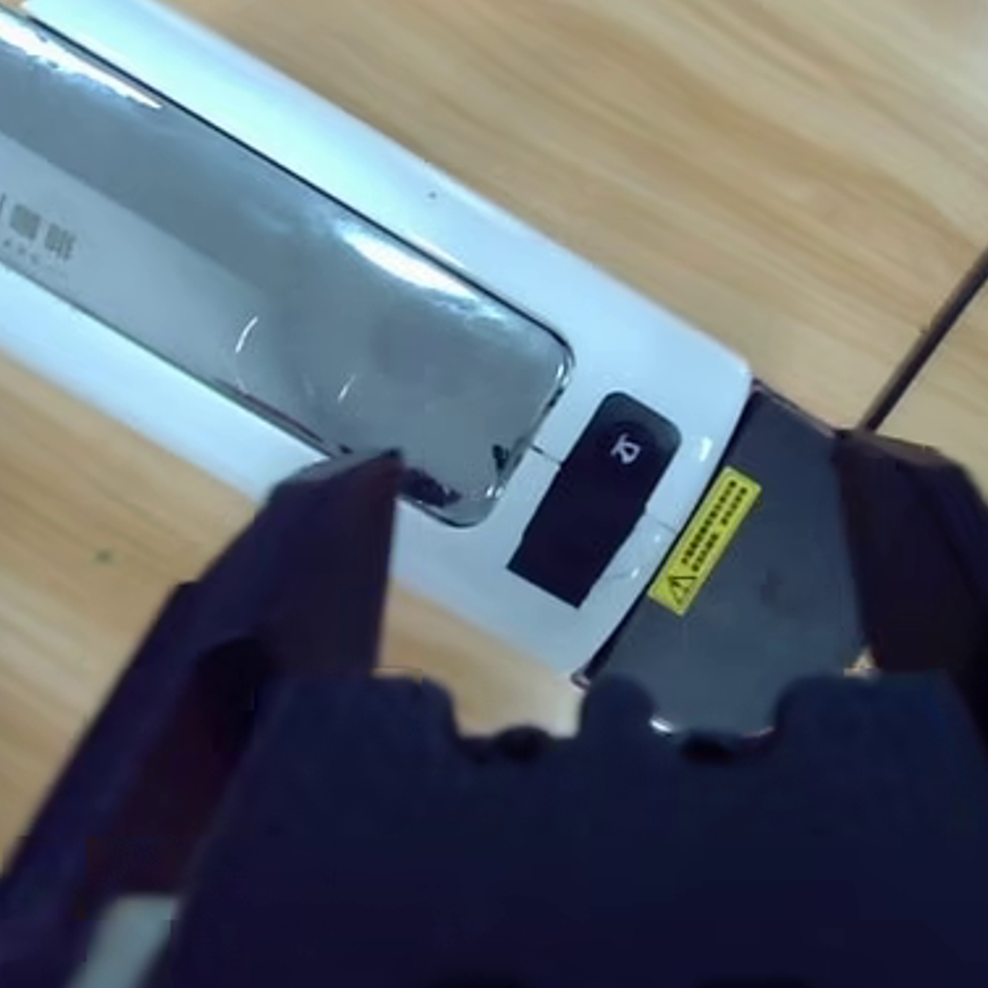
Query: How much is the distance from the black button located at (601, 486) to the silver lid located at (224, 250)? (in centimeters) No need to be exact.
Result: 10cm
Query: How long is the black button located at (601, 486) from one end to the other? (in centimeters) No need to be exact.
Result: 5cm
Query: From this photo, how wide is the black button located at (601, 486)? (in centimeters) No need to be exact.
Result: 2cm
